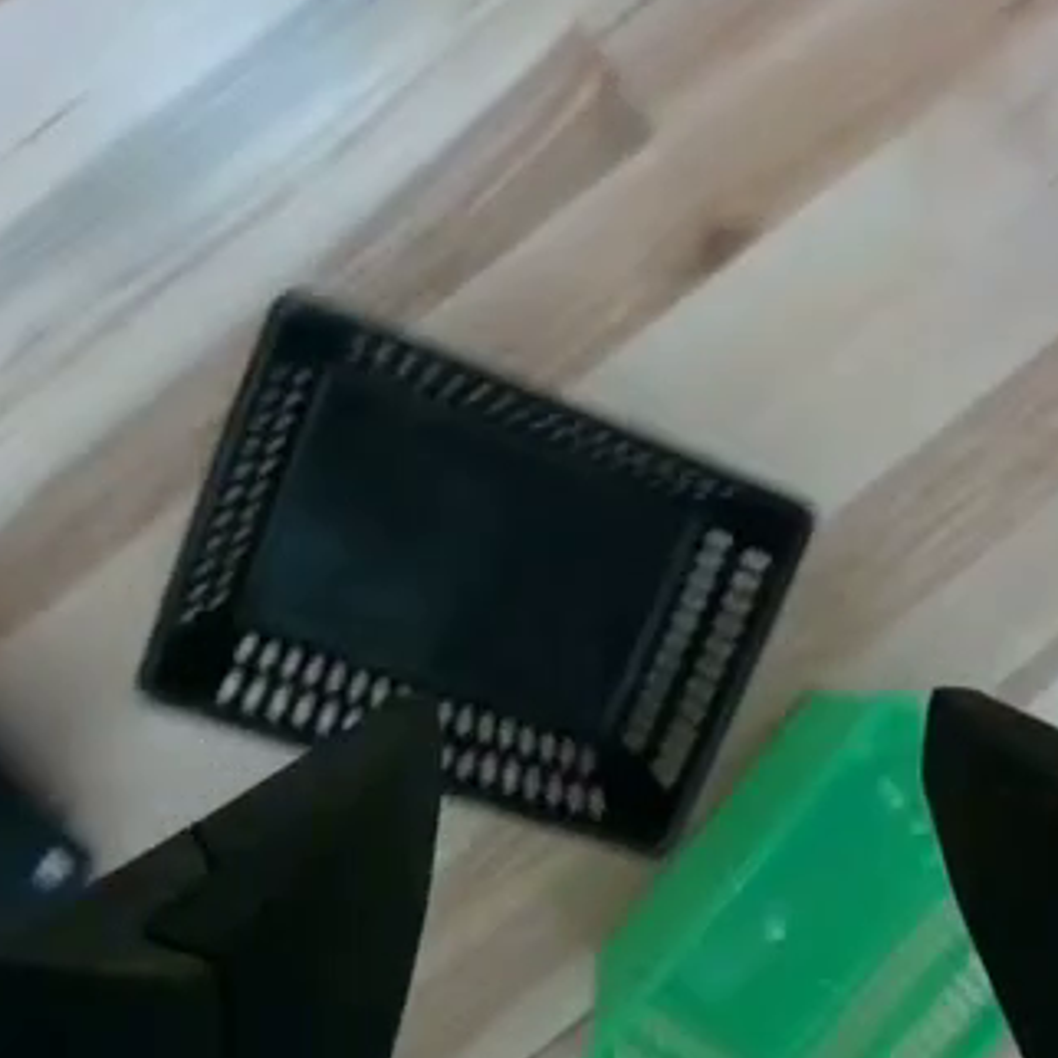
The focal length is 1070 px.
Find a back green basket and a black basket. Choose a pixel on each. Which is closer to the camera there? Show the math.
Back green basket: pixel (796, 1010), depth ≈ 39.5 cm
Black basket: pixel (455, 547), depth ≈ 33.7 cm
Comparison: 33.7 < 39.5
Answer: black basket
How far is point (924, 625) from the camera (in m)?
0.376
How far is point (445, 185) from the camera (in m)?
0.317
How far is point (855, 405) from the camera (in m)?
0.355
